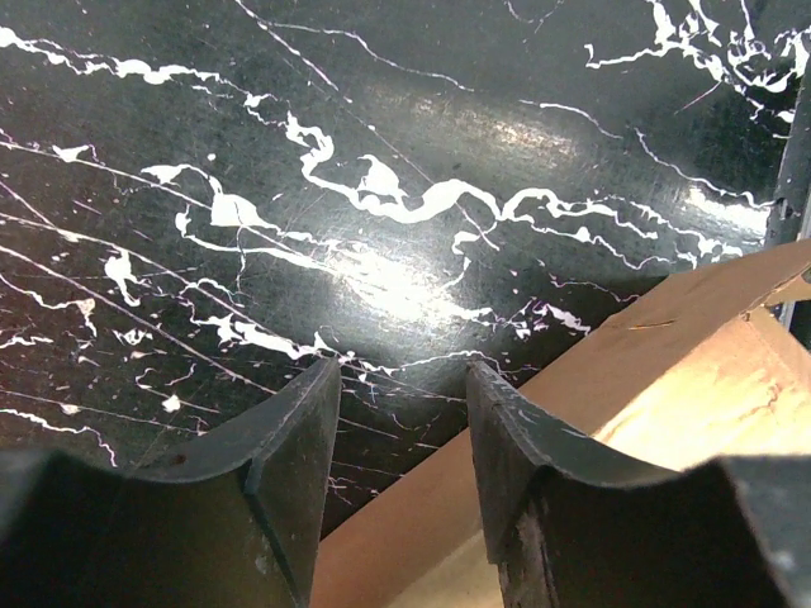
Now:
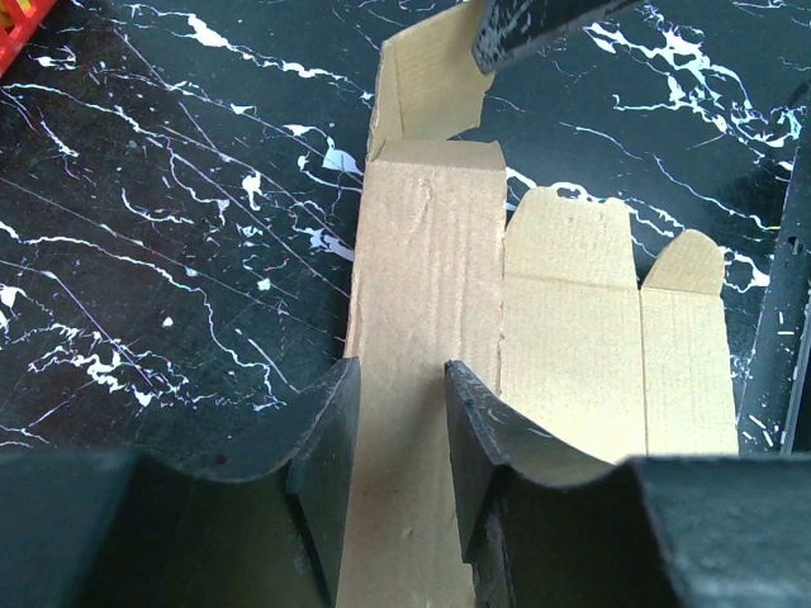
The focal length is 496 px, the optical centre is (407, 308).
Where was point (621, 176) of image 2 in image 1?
[597, 167]
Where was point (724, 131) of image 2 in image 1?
[719, 78]
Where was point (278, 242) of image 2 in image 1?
[176, 344]
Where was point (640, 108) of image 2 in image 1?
[619, 60]
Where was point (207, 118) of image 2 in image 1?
[23, 177]
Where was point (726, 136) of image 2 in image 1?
[721, 85]
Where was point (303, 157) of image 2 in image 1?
[182, 215]
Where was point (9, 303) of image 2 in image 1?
out of view
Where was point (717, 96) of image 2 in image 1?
[714, 27]
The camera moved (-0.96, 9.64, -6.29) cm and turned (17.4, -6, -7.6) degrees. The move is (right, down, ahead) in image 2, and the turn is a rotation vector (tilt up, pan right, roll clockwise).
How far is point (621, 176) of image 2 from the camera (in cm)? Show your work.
Match in image 1: (597, 167)
Lens distortion: small
Corrected for the turn = (597, 167) rotated by (-17.4, 6, 7.6) degrees = (660, 348)
Disparity in y = 348 - 176 = 172 px
Pixels from centre = 348 - 308 = 40 px
Depth = (focal length * move down - pixels from centre * move ahead) / disparity = (496 * 9.64 - 40 * (-6.29)) / 172 = (4781.44 - (-251.6)) / 172 = 5033.04 / 172 = 29.3 cm
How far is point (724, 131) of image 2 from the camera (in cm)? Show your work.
Match in image 1: (719, 78)
Lens distortion: small
Corrected for the turn = (719, 78) rotated by (-17.4, 6, 7.6) degrees = (787, 277)
Disparity in y = 277 - 131 = 146 px
Pixels from centre = 277 - 308 = -31 px
Depth = (focal length * move down - pixels from centre * move ahead) / disparity = (496 * 9.64 - (-31) * (-6.29)) / 146 = (4781.44 - 194.99) / 146 = 4586.45 / 146 = 31.4 cm
